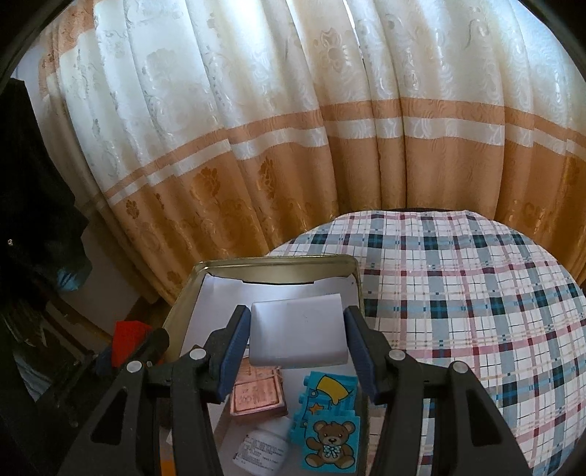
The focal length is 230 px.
Input: How far into the scene is point (329, 147), counting from the camera (cm)? Roughly is fine. Number only.
Output: 36
Input: Measure point (332, 192) to point (329, 147), straight line. In cm, please. Roughly is fine. Number only.
Output: 9
Input: Hey, which is nearer the camera, point (321, 263) or point (332, 192)?
Output: point (321, 263)
Input: what is distance of point (360, 414) to the camera
In cm, please. Roughly is fine. Number only.
Output: 12
Input: i need the depth for point (305, 187)
In cm, please. Roughly is fine. Number only.
Output: 47
Input: Depth check: is point (374, 355) in front of point (233, 75) from the camera's point of view?
Output: yes
Input: How far is point (233, 75) away from point (374, 355) (cm)? Roughly is fine. Number only.
Output: 44
